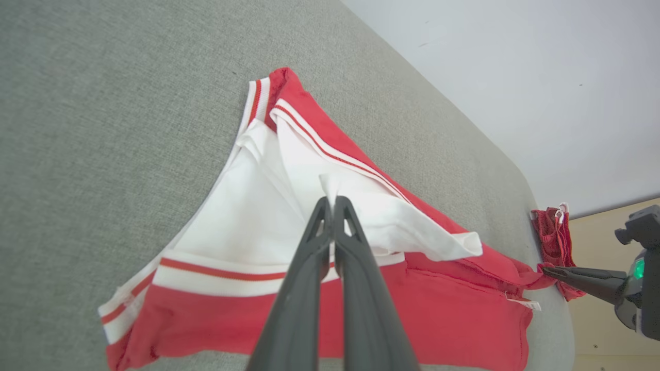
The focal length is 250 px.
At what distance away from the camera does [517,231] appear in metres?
0.38

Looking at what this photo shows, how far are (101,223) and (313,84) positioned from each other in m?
0.17

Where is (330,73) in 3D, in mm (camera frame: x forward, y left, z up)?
(238, -2, 98)

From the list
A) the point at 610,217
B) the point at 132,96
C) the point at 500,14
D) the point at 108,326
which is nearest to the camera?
the point at 108,326

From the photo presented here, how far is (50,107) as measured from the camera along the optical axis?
113mm

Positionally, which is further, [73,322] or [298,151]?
[298,151]

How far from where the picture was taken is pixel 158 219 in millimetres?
127

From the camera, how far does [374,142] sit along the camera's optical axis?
236 millimetres

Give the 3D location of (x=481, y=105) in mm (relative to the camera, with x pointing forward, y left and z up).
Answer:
(647, -395, 186)

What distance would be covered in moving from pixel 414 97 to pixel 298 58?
187 mm

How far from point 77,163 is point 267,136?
0.315ft

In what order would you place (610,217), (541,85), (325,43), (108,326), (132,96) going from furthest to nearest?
(610,217)
(541,85)
(325,43)
(132,96)
(108,326)

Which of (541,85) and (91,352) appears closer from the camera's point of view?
(91,352)

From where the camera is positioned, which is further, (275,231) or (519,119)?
(519,119)

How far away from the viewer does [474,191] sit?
33.4 centimetres

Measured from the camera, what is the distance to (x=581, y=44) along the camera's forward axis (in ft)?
1.61

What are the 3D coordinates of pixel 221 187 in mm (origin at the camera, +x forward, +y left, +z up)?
(144, 61, -6)

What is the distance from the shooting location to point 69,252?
106 mm

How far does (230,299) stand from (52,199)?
0.09 metres

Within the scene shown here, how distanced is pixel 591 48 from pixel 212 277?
78.2 centimetres

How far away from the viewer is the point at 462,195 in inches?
12.12

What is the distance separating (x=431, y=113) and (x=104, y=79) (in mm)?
347

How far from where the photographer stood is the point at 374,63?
306 millimetres
